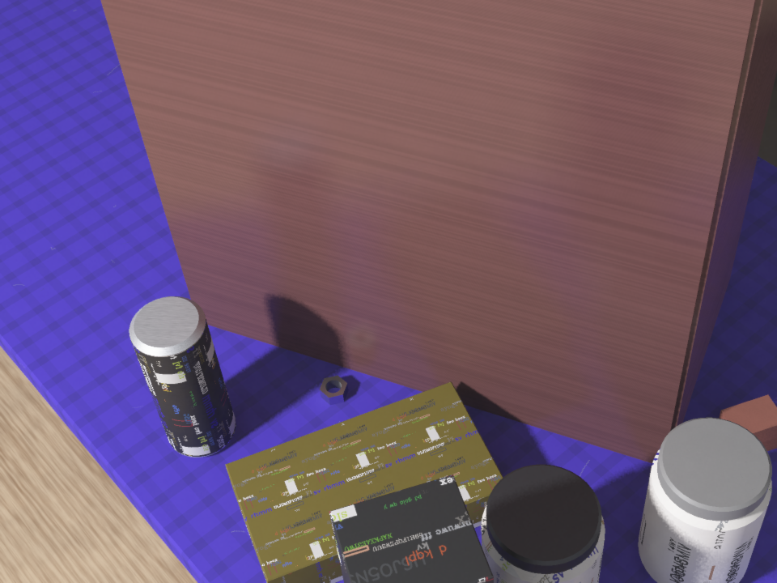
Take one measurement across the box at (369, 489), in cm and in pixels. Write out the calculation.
Real size ≈ 17.7 cm
Edges: (249, 534), (487, 447)
Size in the image = √((487 − 249)² + (534 − 447)²) = 253 px
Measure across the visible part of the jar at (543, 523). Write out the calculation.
Real size ≈ 7.5 cm
Edges: (481, 523), (603, 523)
Size in the image = 603 − 481 = 122 px
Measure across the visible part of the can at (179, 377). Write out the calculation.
Real size ≈ 5.1 cm
Edges: (149, 388), (219, 365)
Size in the image = √((219 − 149)² + (388 − 365)²) = 74 px
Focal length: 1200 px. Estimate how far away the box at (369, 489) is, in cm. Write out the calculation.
Depth = focal length × real size / size in the image = 1200 × 17.7 / 253 = 84.0 cm
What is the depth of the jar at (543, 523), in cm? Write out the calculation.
Depth = focal length × real size / size in the image = 1200 × 7.5 / 122 = 73.8 cm
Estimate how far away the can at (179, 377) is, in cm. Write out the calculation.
Depth = focal length × real size / size in the image = 1200 × 5.1 / 74 = 82.7 cm
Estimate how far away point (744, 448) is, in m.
0.744
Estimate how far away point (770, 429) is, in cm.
85.4
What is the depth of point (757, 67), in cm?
65.0
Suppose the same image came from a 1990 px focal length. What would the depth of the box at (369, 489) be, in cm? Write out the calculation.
Depth = focal length × real size / size in the image = 1990 × 17.7 / 253 = 139.2 cm
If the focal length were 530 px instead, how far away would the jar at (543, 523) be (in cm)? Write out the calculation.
Depth = focal length × real size / size in the image = 530 × 7.5 / 122 = 32.6 cm
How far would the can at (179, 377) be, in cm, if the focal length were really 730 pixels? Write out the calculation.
Depth = focal length × real size / size in the image = 730 × 5.1 / 74 = 50.3 cm
